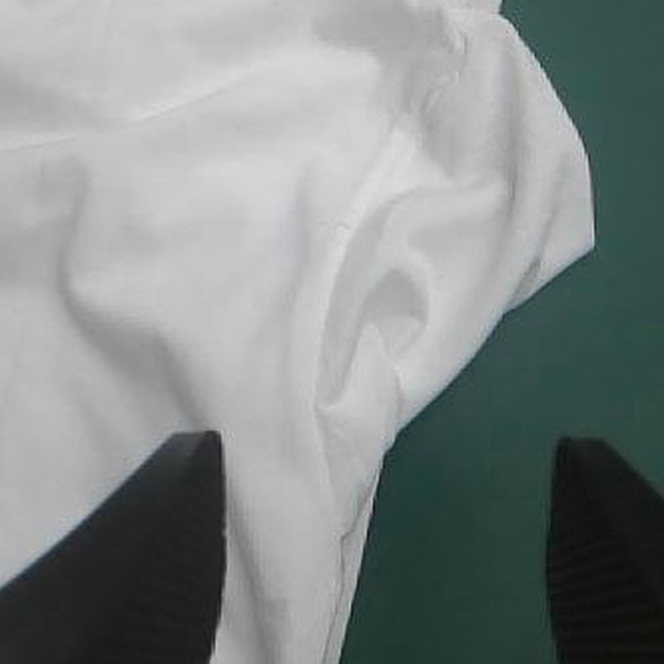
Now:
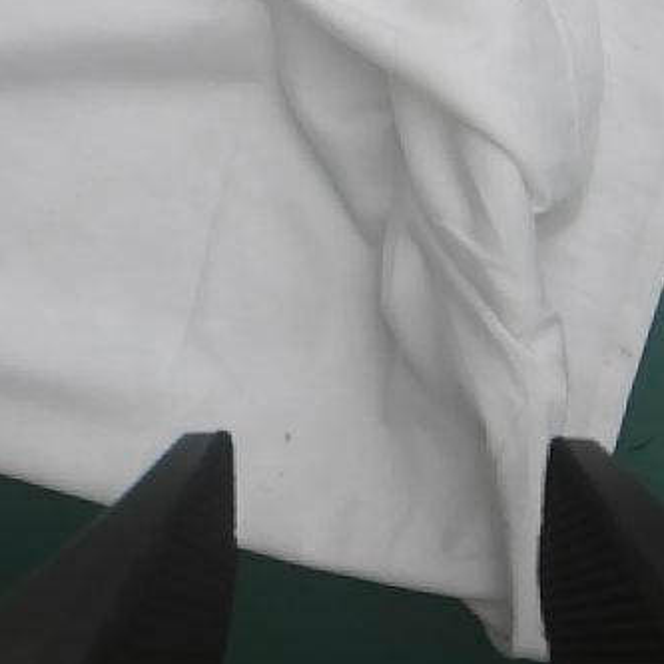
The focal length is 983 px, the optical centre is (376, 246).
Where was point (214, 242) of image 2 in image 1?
[3, 419]
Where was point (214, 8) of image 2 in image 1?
[3, 219]
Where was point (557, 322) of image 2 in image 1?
[301, 467]
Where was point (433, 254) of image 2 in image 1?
[196, 417]
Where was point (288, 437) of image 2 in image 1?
hidden
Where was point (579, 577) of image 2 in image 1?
on the gripper
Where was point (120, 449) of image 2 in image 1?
out of view
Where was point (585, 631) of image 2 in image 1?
on the gripper
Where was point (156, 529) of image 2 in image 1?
on the gripper
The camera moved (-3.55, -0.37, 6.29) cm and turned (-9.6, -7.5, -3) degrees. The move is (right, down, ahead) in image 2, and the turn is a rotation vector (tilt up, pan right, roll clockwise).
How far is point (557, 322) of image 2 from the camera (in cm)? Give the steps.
Match in image 1: (301, 467)
Lens distortion: small
Without the rotation = (301, 467) rotated by (9.6, 7.5, 3) degrees = (423, 298)
Shift in x = 423 - 557 = -134 px
Pixels from centre = 423 - 376 = 47 px
Depth = (focal length * move right - pixels from centre * move ahead) / shift = (983 * (-3.55) - 47 * 6.29) / (-134) = (-3489.65 - 295.63) / (-134) = -3785.28 / (-134) = 28.2 cm
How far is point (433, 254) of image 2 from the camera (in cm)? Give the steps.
Match in image 1: (196, 417)
Lens distortion: small
Without the rotation = (196, 417) rotated by (9.6, 7.5, 3) degrees = (324, 243)
Shift in x = 324 - 433 = -109 px
Pixels from centre = 324 - 376 = -52 px
Depth = (focal length * move right - pixels from centre * move ahead) / shift = (983 * (-3.55) - (-52) * 6.29) / (-109) = (-3489.65 - (-327.08)) / (-109) = -3162.57 / (-109) = 29.0 cm
